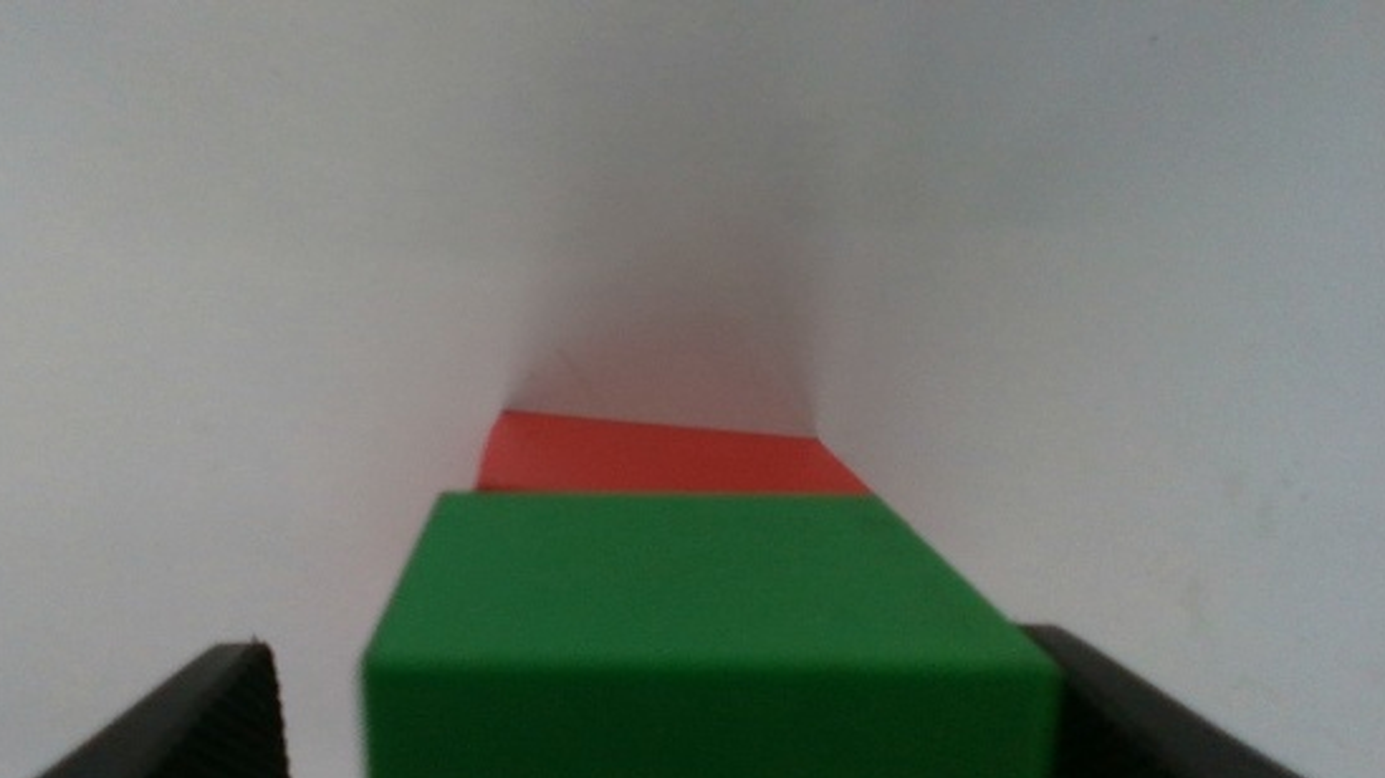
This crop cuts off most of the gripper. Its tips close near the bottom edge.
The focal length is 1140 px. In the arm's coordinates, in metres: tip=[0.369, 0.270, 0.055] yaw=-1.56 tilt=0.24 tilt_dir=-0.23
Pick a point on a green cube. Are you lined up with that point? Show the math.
Green cube: at (706, 683)
Spot straight below the gripper: (645, 768)
Error right in the image ≈ 0.002 m
Error up in the image ≈ 0.018 m
Image right, in the arm's axes = (cos(yaw), sin(yaw)) = (cos(-1.56), sin(-1.56)) = (0.011, -1.000)
Image up, in the arm's axes = (-sin(yaw), cos(yaw)) = (1.000, 0.011)
Move = error right × image right + error up × image up = 0.002 × (0.011, -1.000) + 0.018 × (1.000, 0.011) = (0.018, -0.002) m
New position = tip + move = (0.369, 0.270) + (0.018, -0.002) = (0.387, 0.268) m
Length of the move = √(0.018² + (-0.002)²) = 0.018 m
Lined up (within 0.02 m)? 0.018 < 0.02, so yes
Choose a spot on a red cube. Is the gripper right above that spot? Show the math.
Red cube: at (653, 455)
Spot straight below the gripper: (645, 768)
Error right in the image ≈ 0.005 m
Error up in the image ≈ 0.028 m
Image right, in the arm's axes = (cos(yaw), sin(yaw)) = (cos(-1.56), sin(-1.56)) = (0.011, -1.000)
Image up, in the arm's axes = (-sin(yaw), cos(yaw)) = (1.000, 0.011)
Move = error right × image right + error up × image up = 0.005 × (0.011, -1.000) + 0.028 × (1.000, 0.011) = (0.028, -0.005) m
New position = tip + move = (0.369, 0.270) + (0.028, -0.005) = (0.397, 0.265) m
Length of the move = √(0.028² + (-0.005)²) = 0.028 m
Lined up (within 0.02 m)? 0.028 ≥ 0.02, so no
